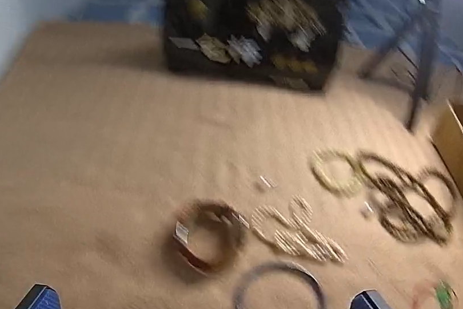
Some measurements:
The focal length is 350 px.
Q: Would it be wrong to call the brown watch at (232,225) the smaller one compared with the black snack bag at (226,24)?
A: No.
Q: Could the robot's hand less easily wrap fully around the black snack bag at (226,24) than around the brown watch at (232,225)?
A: Yes.
